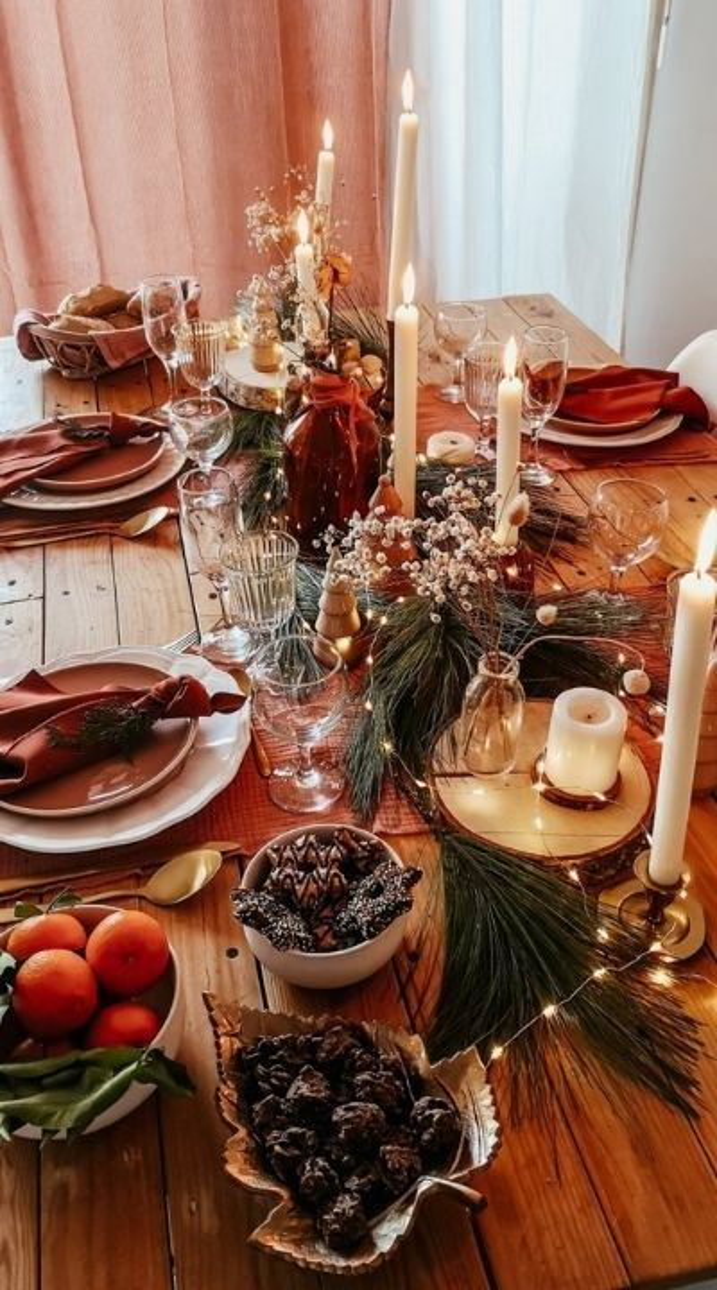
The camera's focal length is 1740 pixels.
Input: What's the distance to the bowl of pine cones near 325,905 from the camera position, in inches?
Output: 51.1 inches
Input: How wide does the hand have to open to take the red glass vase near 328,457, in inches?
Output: 3.7 inches
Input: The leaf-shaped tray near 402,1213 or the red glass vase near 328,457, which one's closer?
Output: The leaf-shaped tray
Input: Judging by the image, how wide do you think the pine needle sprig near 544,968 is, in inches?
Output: 5.4 inches
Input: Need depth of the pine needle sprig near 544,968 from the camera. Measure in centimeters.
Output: 130.0 centimeters
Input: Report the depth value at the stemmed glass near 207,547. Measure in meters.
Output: 1.703 meters
